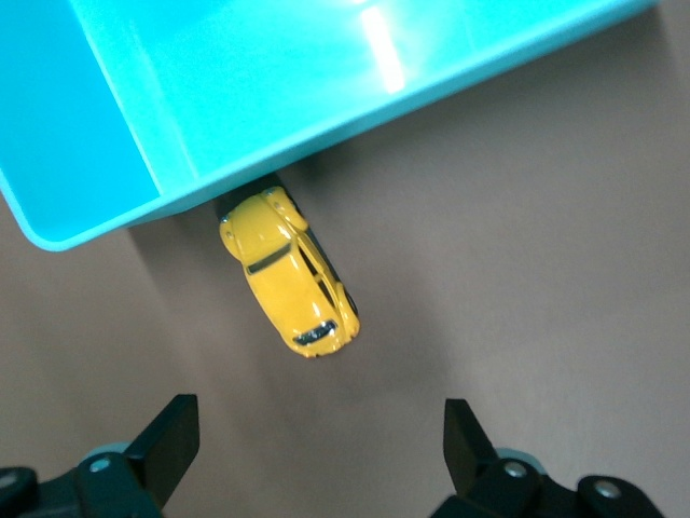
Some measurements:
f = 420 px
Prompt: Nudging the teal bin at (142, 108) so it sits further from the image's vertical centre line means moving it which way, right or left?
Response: Left

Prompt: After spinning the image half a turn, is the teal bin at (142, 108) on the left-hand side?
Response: No

